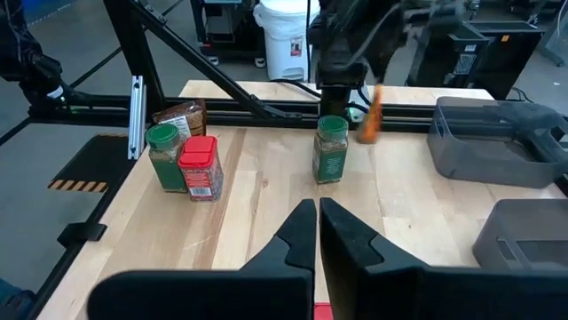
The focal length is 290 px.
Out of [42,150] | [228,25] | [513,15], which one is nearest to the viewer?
[42,150]

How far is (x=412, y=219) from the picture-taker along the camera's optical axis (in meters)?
0.43

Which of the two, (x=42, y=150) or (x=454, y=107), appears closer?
(x=454, y=107)

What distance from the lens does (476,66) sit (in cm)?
189.5

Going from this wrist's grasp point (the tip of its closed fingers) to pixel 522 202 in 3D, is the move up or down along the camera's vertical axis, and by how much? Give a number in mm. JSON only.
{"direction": "down", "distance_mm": 31}

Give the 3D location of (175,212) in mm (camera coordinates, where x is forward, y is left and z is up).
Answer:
(434, 167, -77)

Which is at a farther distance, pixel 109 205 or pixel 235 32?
pixel 235 32

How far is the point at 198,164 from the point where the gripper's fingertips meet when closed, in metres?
0.32

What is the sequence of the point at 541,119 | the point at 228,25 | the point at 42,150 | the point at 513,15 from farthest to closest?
the point at 513,15 → the point at 228,25 → the point at 42,150 → the point at 541,119

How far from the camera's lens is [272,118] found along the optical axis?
577mm

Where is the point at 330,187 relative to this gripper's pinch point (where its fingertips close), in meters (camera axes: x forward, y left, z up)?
(0.363, -0.063, -0.024)

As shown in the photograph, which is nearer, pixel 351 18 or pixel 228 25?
pixel 351 18

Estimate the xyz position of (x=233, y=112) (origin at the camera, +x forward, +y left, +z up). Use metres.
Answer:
(0.603, 0.108, 0.102)

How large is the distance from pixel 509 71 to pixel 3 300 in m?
2.73

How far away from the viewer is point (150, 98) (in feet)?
1.81

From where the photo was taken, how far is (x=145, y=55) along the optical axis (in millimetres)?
505

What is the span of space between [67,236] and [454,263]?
0.53m

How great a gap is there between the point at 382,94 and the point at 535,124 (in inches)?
11.53

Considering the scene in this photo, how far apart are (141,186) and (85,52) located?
10.437ft

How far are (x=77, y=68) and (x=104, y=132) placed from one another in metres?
1.10

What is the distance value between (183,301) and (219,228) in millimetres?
394

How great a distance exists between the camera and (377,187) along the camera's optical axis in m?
0.47

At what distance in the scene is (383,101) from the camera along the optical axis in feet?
2.17

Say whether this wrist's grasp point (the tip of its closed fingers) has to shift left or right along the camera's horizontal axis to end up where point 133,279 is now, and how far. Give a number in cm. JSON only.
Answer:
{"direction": "left", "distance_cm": 2.9}

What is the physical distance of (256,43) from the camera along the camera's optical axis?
270.6 cm

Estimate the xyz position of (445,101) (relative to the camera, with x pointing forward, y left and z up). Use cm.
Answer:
(51.9, -29.0, 10.8)

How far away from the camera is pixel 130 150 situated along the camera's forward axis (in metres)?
0.53
